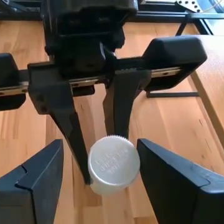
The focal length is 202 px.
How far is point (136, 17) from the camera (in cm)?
55.2
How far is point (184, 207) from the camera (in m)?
0.07
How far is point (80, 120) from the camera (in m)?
0.38
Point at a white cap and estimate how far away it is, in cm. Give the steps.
Position in the image: (113, 163)
Opposite edges: (110, 136), (117, 191)
Size in pixels = sqrt((117 - 110)^2 + (191 - 136)^2) = 55 px
Actual size ≈ 2.8 cm
Depth = focal length * actual size / size in pixels = 202 * 2.8 / 55 = 10.3 cm
